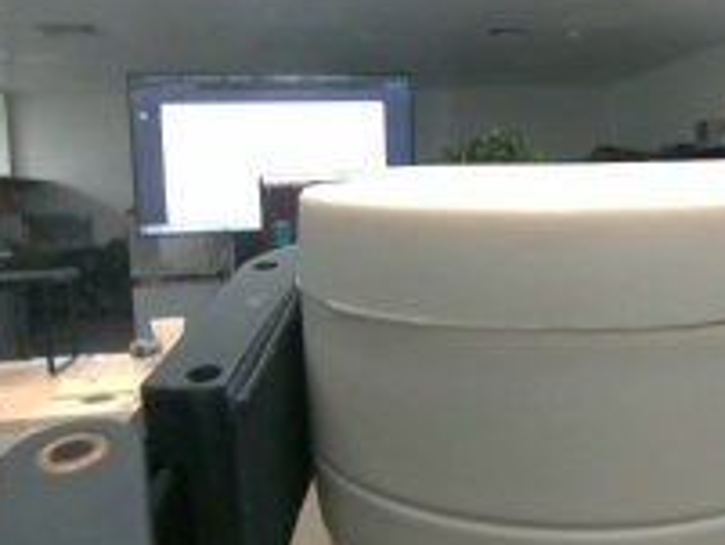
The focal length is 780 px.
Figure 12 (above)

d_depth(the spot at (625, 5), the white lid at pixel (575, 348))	4.59 m
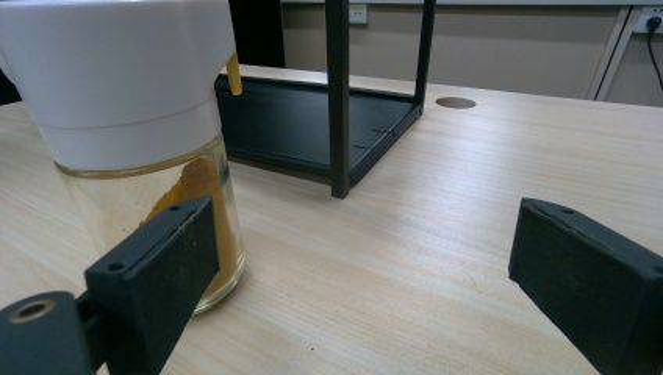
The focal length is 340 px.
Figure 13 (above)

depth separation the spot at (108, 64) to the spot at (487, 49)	1.20 m
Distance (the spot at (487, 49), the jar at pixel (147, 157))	1.47 m
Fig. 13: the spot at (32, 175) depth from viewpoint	0.36 m
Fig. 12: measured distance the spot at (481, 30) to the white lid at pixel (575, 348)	5.42 m
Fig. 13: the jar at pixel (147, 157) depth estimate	0.14 m
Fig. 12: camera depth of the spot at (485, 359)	0.06 m
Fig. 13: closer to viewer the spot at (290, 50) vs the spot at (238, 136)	the spot at (238, 136)
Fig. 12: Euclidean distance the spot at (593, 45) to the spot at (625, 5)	0.73 m
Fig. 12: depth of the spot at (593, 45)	5.37 m
